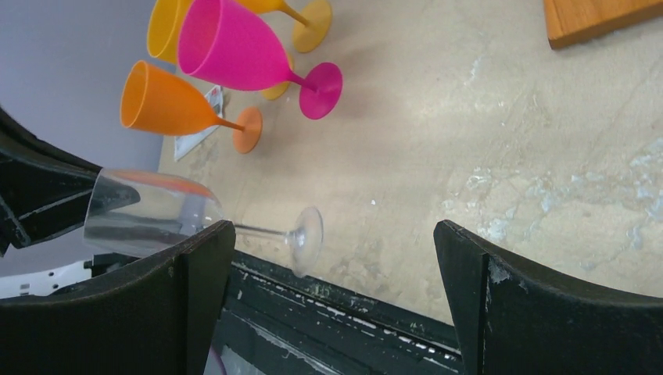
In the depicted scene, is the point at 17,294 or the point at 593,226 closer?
the point at 593,226

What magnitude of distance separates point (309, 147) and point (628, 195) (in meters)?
0.32

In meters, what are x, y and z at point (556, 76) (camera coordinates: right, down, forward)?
(0.171, -0.091, 0.264)

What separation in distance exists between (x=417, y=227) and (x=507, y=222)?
81 millimetres

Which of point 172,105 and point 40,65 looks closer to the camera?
point 172,105

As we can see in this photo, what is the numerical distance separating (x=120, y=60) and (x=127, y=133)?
15.2cm

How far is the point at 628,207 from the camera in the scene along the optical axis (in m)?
0.23

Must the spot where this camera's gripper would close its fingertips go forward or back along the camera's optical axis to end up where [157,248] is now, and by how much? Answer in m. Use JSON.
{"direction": "forward", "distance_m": 0.106}

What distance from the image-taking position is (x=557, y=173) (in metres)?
0.26

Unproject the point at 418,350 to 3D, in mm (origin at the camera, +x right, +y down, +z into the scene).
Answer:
(73, 142, 305)

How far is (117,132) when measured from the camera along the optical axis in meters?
0.71

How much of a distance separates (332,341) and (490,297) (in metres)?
0.30

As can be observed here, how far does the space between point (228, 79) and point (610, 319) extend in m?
0.34

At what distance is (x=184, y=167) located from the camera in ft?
2.15

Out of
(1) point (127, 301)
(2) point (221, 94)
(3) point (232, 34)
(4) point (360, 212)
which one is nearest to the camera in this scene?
(1) point (127, 301)

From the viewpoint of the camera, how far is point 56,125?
637 mm

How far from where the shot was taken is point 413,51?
0.35 m

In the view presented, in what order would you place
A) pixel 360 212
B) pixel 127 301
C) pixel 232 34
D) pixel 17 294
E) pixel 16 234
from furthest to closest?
pixel 17 294
pixel 360 212
pixel 232 34
pixel 16 234
pixel 127 301

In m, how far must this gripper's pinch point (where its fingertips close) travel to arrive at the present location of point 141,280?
0.08

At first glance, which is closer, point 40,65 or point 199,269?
point 199,269

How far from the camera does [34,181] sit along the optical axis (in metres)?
0.23

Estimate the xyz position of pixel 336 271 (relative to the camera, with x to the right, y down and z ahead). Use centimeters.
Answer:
(-0.1, 8.8, 38.2)

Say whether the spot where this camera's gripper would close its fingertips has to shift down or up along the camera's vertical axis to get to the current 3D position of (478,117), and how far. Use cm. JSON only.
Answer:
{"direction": "up", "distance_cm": 8.2}

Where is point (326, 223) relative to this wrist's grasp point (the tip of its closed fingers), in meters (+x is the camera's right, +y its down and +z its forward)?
(-0.012, 0.020, 0.251)

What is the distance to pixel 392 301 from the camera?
331 mm

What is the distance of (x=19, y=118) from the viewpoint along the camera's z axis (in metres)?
0.60

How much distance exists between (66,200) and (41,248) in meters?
0.55
